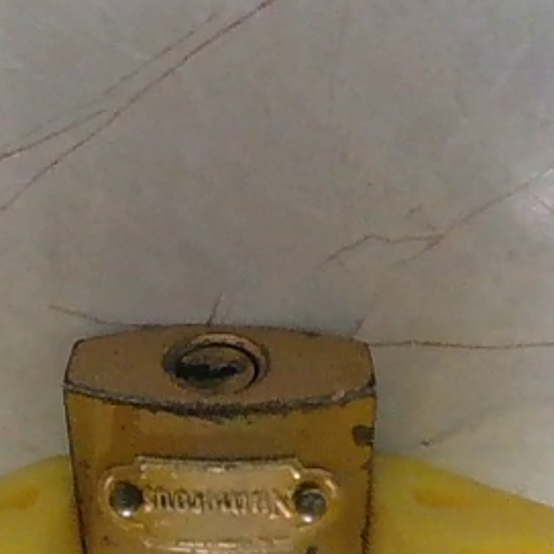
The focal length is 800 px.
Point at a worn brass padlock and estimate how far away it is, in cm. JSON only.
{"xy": [216, 408], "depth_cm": 7.2}
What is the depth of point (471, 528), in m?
0.072
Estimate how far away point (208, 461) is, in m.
0.074
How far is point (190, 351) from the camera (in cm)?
8.0
